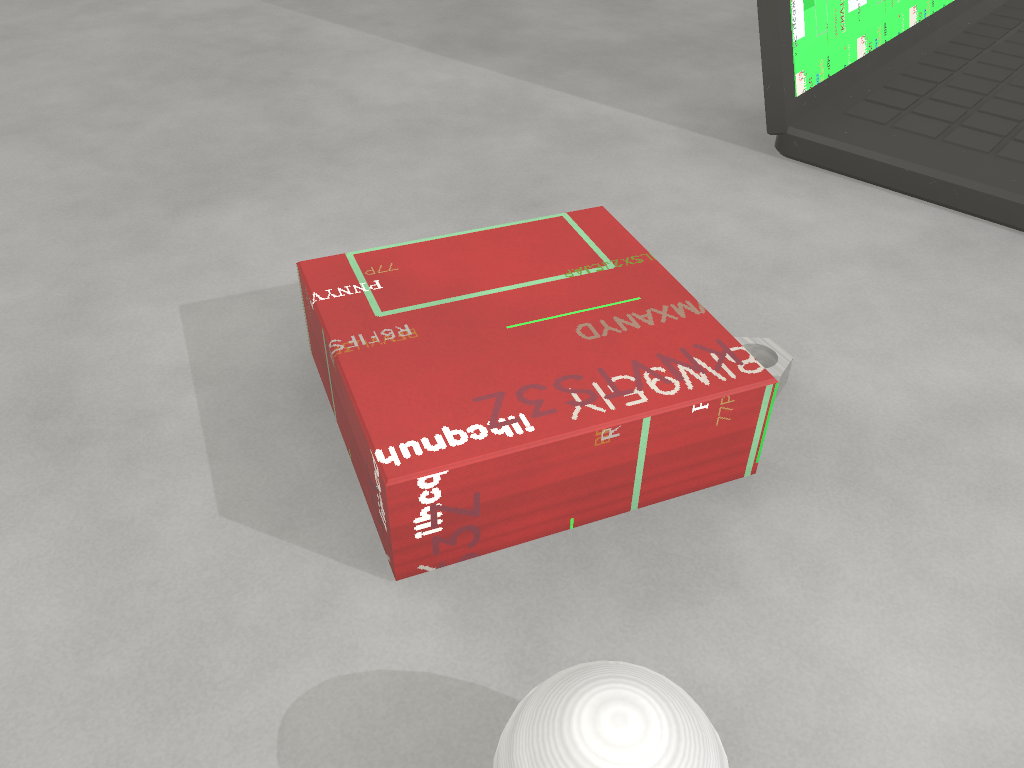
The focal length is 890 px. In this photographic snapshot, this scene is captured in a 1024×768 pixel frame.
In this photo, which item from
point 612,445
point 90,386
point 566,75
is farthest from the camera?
point 566,75

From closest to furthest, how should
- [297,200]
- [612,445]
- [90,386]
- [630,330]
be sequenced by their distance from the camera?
1. [612,445]
2. [630,330]
3. [90,386]
4. [297,200]

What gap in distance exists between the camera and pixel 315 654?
16.8 centimetres

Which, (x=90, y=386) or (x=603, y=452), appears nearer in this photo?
(x=603, y=452)

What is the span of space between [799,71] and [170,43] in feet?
0.973

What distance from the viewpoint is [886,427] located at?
0.724ft

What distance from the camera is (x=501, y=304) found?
0.688ft

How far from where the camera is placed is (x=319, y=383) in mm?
232

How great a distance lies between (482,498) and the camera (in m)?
0.176

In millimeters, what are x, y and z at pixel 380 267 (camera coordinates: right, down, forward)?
(-33, -29, 222)

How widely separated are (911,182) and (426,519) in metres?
0.231

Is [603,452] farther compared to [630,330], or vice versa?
[630,330]

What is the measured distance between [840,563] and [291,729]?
11.4cm

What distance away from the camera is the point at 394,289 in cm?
21.4

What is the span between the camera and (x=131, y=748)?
0.504 feet

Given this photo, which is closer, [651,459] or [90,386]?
[651,459]

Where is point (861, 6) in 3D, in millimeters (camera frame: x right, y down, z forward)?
(142, -153, 362)

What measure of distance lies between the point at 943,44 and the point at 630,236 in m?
0.269

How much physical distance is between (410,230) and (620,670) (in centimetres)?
19.5

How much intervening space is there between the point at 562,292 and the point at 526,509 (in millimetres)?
58

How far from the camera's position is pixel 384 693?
0.162 metres

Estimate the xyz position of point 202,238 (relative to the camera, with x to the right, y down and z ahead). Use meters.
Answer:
(-0.100, -0.047, 0.289)

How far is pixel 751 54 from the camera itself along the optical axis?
43.2 centimetres
